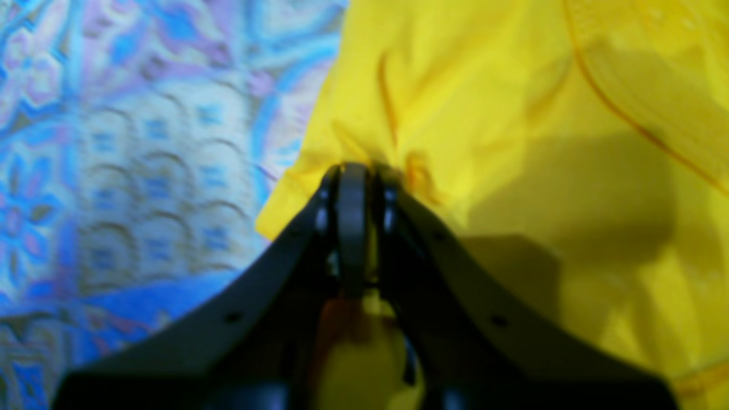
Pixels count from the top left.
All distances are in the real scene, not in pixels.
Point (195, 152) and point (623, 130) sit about 161mm from each other.
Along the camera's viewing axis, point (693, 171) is 95mm out.
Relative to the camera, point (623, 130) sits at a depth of 99mm.
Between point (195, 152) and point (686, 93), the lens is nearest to point (686, 93).
